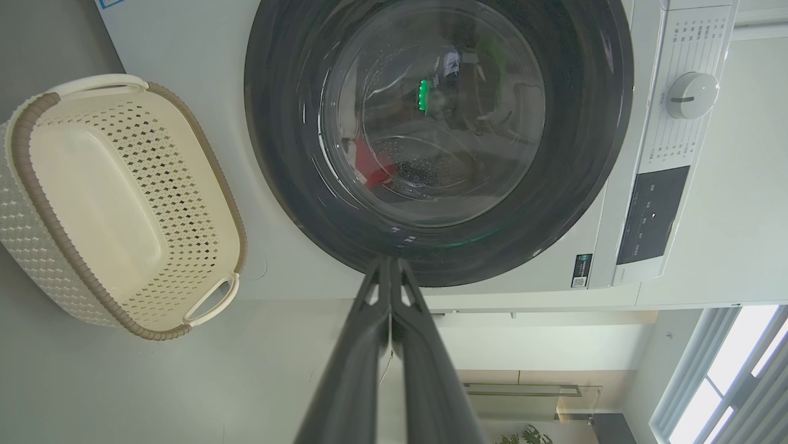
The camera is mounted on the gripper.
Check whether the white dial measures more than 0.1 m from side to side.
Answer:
no
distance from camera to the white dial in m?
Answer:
0.352
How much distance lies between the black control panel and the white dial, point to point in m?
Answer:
0.163
